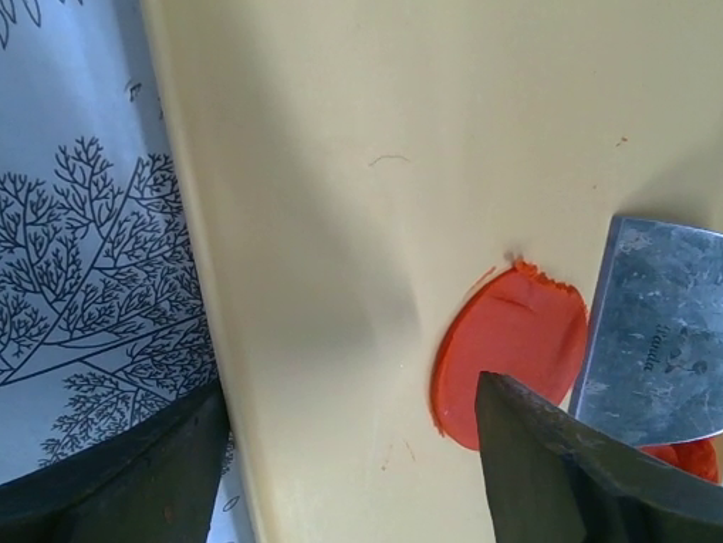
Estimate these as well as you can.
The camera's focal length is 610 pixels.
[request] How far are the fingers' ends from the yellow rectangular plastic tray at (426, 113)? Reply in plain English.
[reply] Distance from the fingertips to the yellow rectangular plastic tray: 6.9 centimeters.
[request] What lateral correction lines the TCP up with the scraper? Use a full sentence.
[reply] To line the gripper up with the scraper, it needs to move 12.0 centimeters right.
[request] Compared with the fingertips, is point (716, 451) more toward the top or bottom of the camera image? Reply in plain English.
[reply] Point (716, 451) is nearer the bottom of the camera image than the fingertips.
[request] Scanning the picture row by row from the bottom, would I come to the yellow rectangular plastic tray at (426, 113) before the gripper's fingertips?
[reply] No.
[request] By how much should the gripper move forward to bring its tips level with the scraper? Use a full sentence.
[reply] Counting only the direction the gripper points, the scraper is ahead of the jaw tips by 4.2 centimeters.
